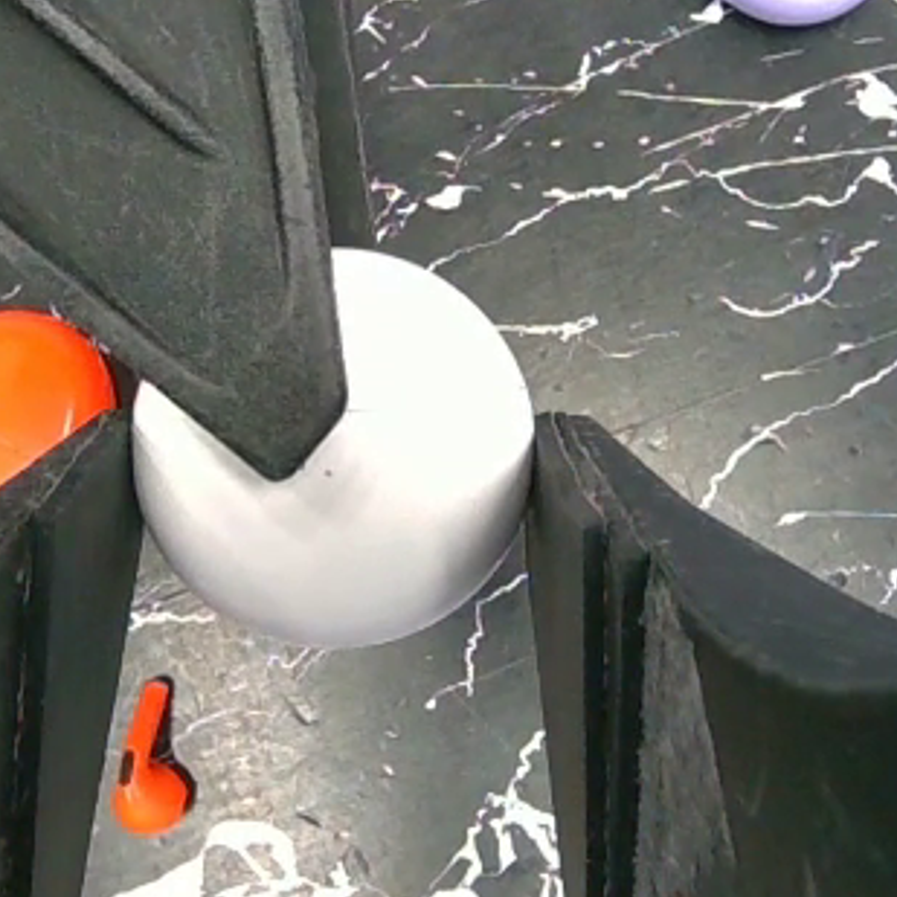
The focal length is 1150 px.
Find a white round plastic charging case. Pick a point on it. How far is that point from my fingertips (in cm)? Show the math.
Where the fingertips would meet: at (340, 433), depth ≈ 14.9 cm
White round plastic charging case: at (343, 468), depth ≈ 12.9 cm
Ahead = object depth − fingertip depth = 12.9 − 14.9 = -2.0 cm
Right of the fingertips ≈ 0.1 cm
Down from the fingertips ≈ 0.2 cm
Straight-line distance = √(ahead² + right² + down²) = √((-2.0)² + 0.1² + 0.2²) = 2.0 cm
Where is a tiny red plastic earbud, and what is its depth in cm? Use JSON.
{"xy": [149, 756], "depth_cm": 26.3}
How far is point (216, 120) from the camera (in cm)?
12.5
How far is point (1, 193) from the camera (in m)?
0.12
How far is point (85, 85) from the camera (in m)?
0.12
